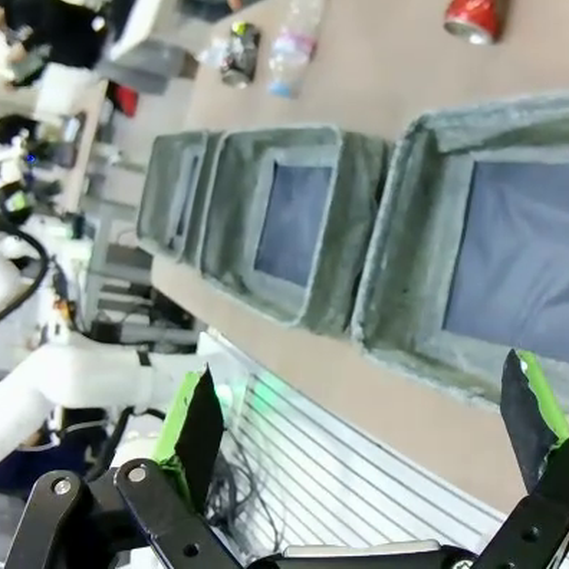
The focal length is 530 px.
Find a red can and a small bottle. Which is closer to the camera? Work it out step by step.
Red can: at (476, 19), depth ≈ 45.8 cm
Small bottle: at (296, 40), depth ≈ 72.8 cm
Compare the depths: 45.8 < 72.8
Answer: red can
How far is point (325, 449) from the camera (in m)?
0.792
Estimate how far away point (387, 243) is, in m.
0.463
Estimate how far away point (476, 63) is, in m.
0.500
